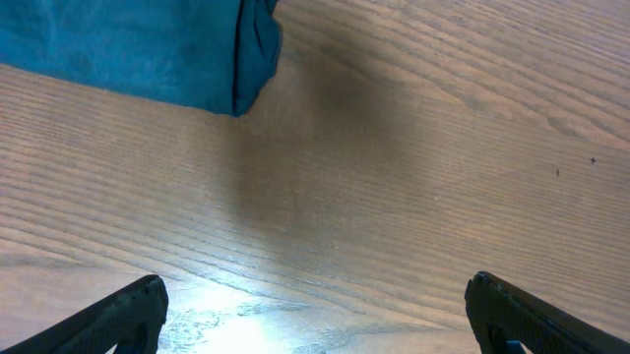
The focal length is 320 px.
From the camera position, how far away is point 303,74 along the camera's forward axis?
25.3 centimetres

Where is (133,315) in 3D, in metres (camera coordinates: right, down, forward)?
(-0.047, 0.035, 0.080)

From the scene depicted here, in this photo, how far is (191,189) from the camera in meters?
0.23

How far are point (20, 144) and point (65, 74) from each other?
0.06 metres

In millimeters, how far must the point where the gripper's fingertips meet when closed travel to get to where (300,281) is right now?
145

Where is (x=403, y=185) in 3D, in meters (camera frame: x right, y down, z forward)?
(0.068, 0.006, 0.253)

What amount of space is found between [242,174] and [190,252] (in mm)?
66

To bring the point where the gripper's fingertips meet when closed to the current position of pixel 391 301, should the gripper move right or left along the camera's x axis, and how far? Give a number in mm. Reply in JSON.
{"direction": "right", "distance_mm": 57}

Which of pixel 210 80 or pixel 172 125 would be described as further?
pixel 172 125

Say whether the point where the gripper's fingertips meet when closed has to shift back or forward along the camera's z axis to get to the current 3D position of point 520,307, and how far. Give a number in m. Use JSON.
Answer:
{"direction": "back", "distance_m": 0.023}

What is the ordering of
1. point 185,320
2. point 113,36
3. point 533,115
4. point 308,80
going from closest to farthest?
point 113,36, point 185,320, point 308,80, point 533,115

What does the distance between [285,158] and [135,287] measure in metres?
0.17

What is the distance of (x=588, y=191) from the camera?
27.6 cm

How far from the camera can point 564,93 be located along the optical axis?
0.28m

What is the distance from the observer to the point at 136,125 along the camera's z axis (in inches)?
9.06

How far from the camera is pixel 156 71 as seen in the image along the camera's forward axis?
205 mm

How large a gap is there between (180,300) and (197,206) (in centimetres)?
6.6

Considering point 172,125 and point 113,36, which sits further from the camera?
point 172,125

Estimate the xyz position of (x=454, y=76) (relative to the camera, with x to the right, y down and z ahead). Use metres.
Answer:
(0.117, -0.087, 0.272)

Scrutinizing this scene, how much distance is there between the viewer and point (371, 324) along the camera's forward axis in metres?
0.24

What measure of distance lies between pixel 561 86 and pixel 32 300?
446 millimetres

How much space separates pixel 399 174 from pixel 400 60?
0.10 meters

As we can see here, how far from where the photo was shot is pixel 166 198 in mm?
227

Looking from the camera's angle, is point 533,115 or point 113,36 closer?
point 113,36

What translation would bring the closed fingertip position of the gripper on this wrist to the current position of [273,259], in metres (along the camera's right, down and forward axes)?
(-0.031, 0.025, 0.137)

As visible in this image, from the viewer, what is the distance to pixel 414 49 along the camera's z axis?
0.27m

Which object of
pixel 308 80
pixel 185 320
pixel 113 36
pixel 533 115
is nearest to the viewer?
pixel 113 36
